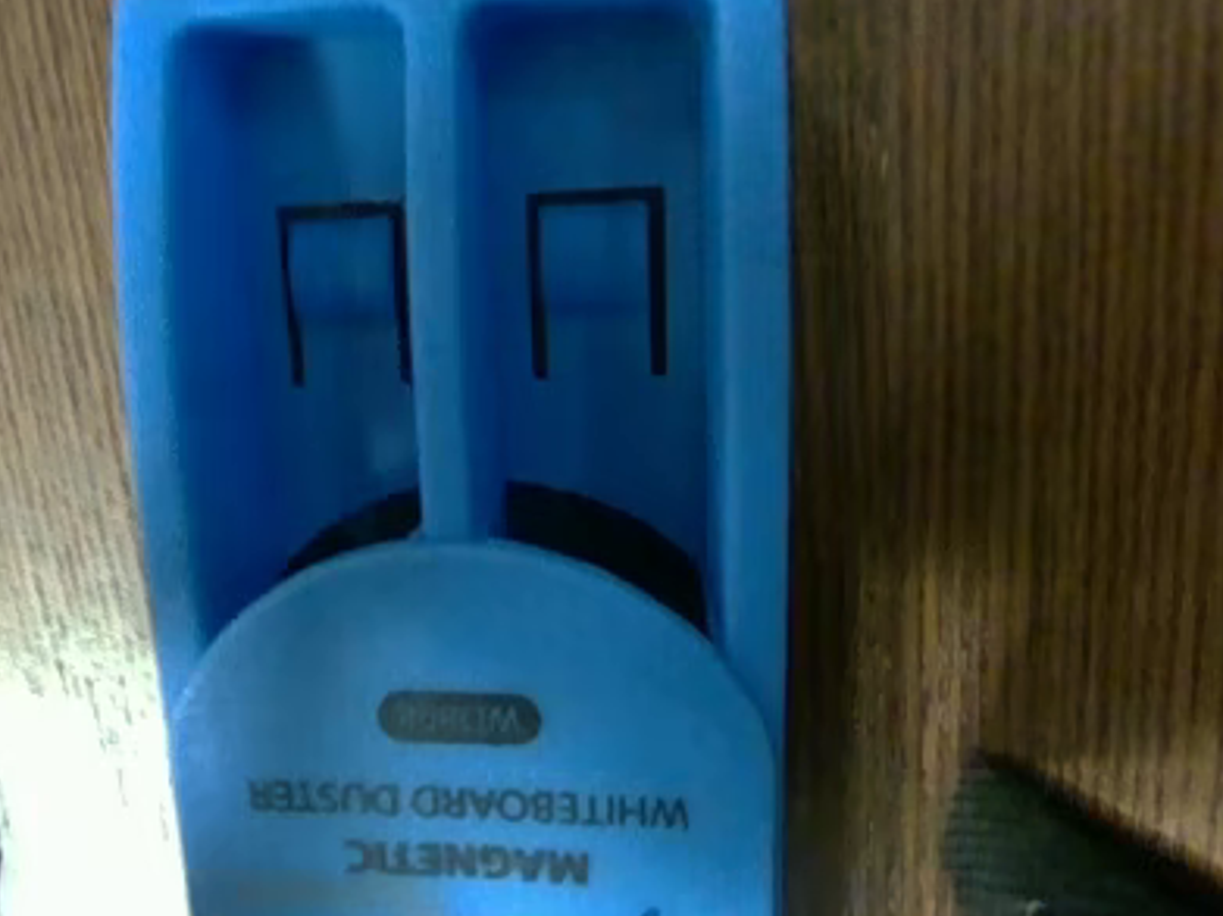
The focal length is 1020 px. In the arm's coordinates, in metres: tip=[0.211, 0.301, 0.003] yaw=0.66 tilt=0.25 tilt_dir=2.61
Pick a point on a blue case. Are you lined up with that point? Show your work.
Blue case: pixel (448, 132)
Going straight down, the gripper lands at: (476, 800)
Error right in the picture ≈ -0.001 m
Error up in the picture ≈ 0.059 m
Picture right, in the arm's axes = (cos(yaw), sin(yaw)) = (cos(0.66), sin(0.66)) = (0.790, 0.613)
Picture up, in the arm's axes = (-sin(yaw), cos(yaw)) = (-0.613, 0.790)
Move = error right × picture right + error up × picture up = -0.001 × (0.790, 0.613) + 0.059 × (-0.613, 0.790) = (-0.037, 0.046) m
Target = tip + move = (0.211, 0.301) + (-0.037, 0.046) = (0.174, 0.347) m
Length of the move = √((-0.037)² + 0.046²) = 0.059 m
Lined up (within 0.02 m)? 0.059 ≥ 0.02, so no
